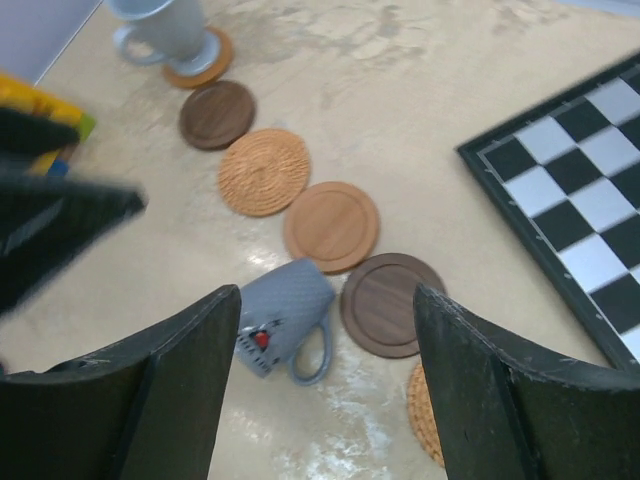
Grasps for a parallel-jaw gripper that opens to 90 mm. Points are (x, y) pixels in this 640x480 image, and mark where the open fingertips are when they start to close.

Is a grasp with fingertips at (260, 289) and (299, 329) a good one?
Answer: No

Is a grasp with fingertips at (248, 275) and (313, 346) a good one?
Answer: Yes

